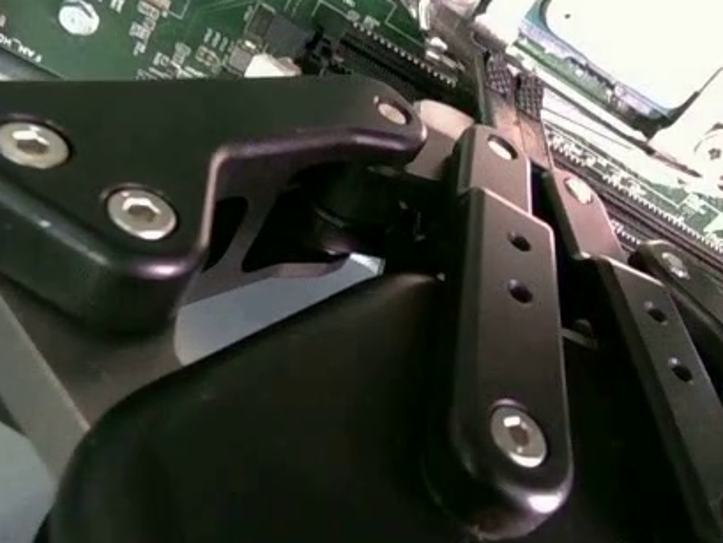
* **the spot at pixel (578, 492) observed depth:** 7.7 cm
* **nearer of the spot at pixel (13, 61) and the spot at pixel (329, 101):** the spot at pixel (329, 101)
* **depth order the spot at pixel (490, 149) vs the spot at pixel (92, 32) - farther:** the spot at pixel (92, 32)
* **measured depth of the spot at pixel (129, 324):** 7.9 cm
